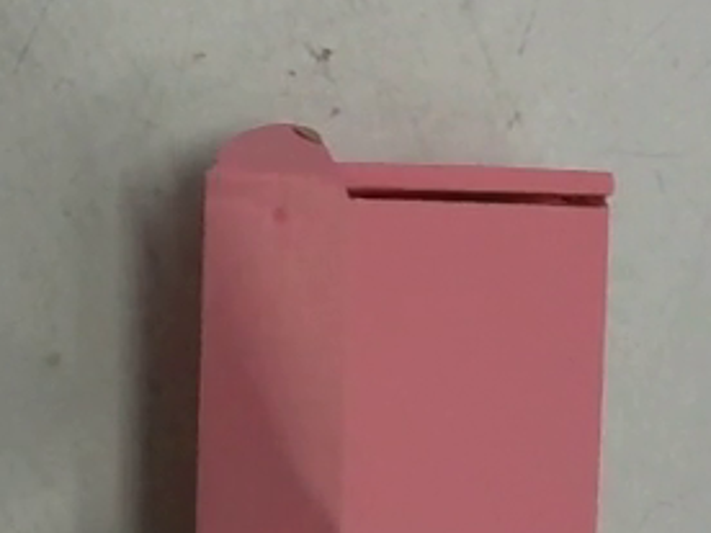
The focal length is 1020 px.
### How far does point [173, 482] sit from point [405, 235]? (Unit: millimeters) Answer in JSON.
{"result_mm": 71}

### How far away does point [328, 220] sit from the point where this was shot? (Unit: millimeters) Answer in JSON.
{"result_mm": 137}

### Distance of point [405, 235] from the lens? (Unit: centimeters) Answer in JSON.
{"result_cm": 14.8}

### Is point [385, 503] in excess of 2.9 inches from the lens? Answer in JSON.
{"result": true}

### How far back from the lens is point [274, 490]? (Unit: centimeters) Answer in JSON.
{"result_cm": 14.3}

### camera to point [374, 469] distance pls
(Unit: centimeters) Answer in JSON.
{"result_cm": 15.5}

